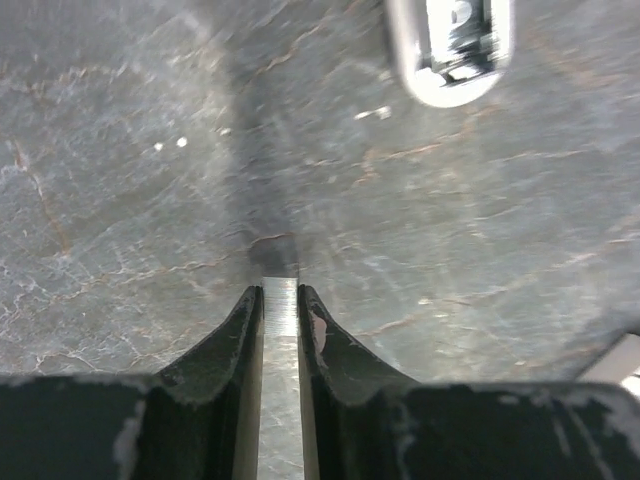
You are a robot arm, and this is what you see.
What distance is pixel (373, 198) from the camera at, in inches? That's 5.6in.
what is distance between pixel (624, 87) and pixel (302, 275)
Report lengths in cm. About 11.1cm, straight-line.
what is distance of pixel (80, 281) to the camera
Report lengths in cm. 15.4cm or so.
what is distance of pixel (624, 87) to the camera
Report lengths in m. I'd say 0.128m.
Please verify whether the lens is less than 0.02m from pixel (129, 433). no
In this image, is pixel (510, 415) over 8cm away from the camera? no
